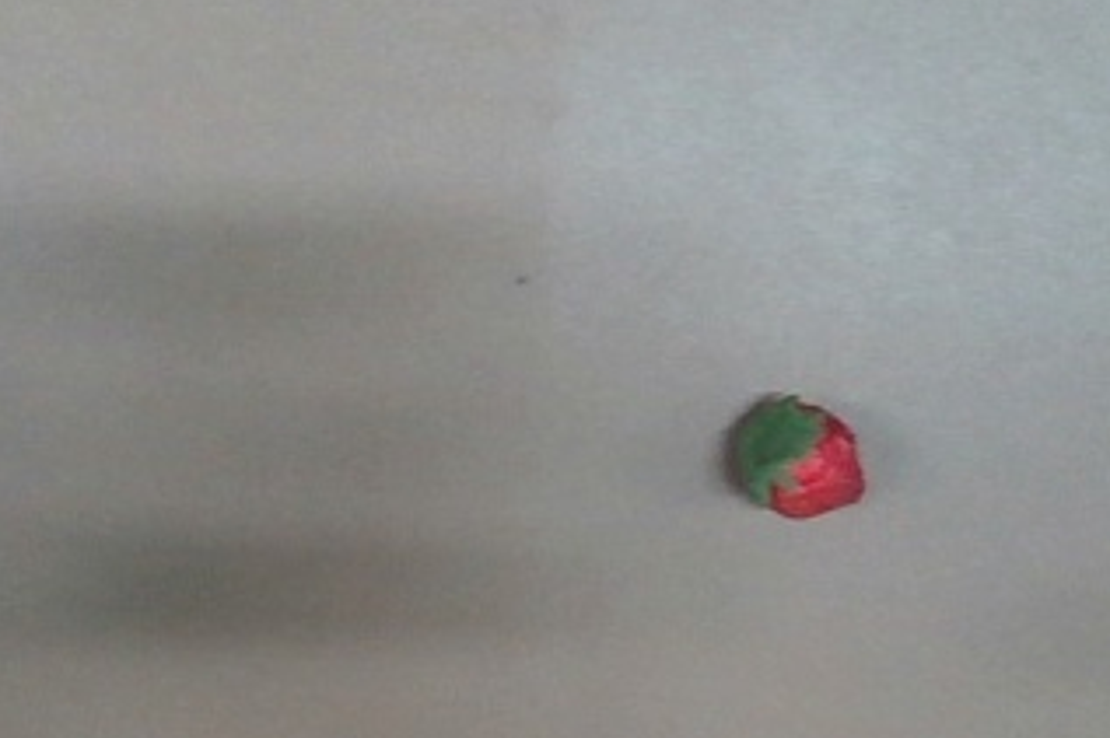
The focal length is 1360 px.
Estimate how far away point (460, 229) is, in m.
0.375
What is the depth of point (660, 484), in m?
0.387
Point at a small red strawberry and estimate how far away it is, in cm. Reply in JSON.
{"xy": [793, 449], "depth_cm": 35.7}
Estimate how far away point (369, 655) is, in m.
0.403
